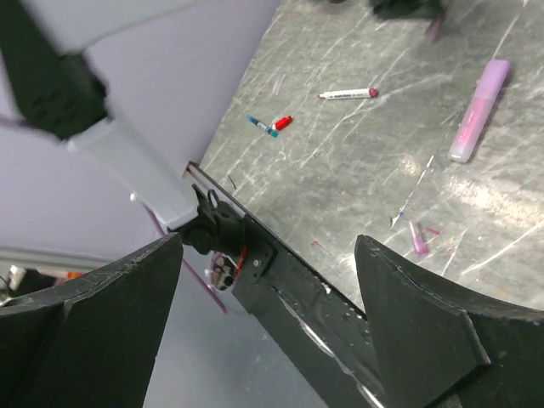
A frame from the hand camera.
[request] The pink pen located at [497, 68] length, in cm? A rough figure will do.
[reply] 12
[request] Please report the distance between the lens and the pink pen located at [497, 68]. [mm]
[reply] 363
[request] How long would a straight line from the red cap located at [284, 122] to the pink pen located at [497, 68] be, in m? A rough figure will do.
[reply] 0.34
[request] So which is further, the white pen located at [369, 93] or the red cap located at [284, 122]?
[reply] red cap
